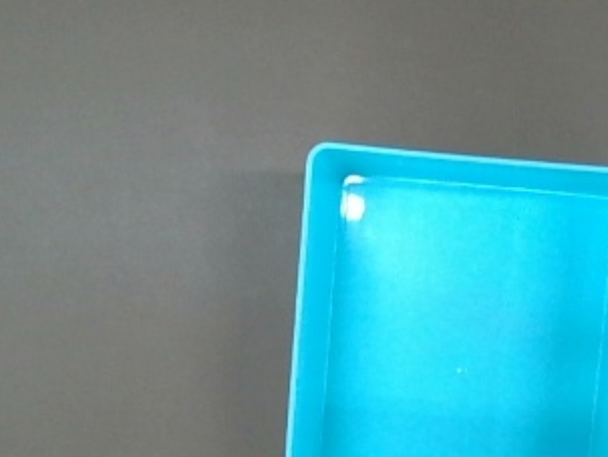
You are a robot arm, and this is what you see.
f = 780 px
How far away from the viewer does the surface at (238, 381) sit in cm?
63.9 centimeters.

How far is the surface at (319, 280) from me, looking through this camera in cm?
58.3 centimeters.

Estimate the camera's range to the surface at (317, 206). In cm, please.
55.7 centimeters.

From this vantage point, how far off is the blue container at (464, 391) in cm?
61.0 centimeters.

Taking depth into account, what's the distance between the blue container at (464, 391) and the surface at (544, 343) in cm?
7.6 centimeters.

What's the as-the-crow-flies distance from the surface at (369, 250) to the surface at (99, 427) in cm?
26.5 centimeters.

How far back from the lens is the surface at (544, 343) in cm?
60.0 centimeters.

The surface at (369, 250) — depth in cm?
62.6 centimeters.

